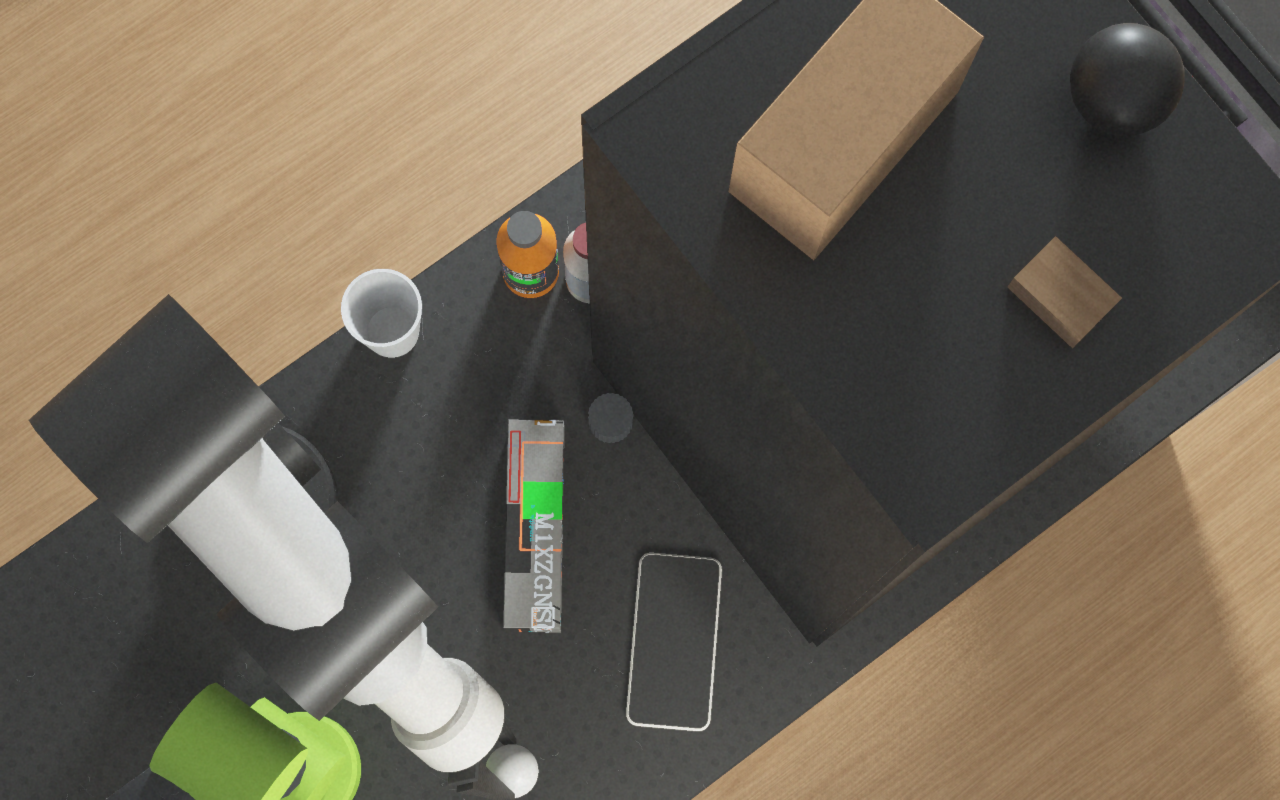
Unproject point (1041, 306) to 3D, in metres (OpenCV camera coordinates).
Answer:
(0.237, -0.055, 1.187)

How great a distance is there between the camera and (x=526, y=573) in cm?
177.1

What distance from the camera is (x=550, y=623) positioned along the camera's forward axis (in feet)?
5.78

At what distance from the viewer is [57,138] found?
2.79m

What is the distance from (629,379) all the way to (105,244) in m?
1.28

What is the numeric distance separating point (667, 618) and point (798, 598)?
6.18 inches

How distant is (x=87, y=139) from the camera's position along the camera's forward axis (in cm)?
278.6

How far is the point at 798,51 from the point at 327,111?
1.66m

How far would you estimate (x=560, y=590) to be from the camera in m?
1.77

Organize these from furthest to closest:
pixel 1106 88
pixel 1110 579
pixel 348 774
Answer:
1. pixel 1110 579
2. pixel 348 774
3. pixel 1106 88

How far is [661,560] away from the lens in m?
1.80

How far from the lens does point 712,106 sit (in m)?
1.23

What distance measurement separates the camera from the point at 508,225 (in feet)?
5.69

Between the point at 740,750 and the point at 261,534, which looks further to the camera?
the point at 740,750

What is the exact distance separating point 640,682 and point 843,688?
91.0cm

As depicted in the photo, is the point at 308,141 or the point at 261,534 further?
the point at 308,141

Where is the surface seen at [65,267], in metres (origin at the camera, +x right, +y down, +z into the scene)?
(-0.786, -0.181, 2.747)
